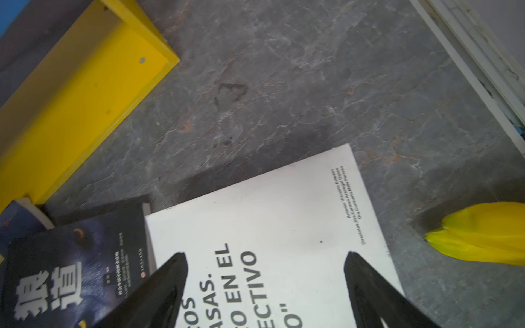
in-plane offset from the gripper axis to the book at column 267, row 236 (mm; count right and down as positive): (+4, +52)
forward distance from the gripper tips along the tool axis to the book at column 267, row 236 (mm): 62
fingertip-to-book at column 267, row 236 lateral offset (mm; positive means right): +4
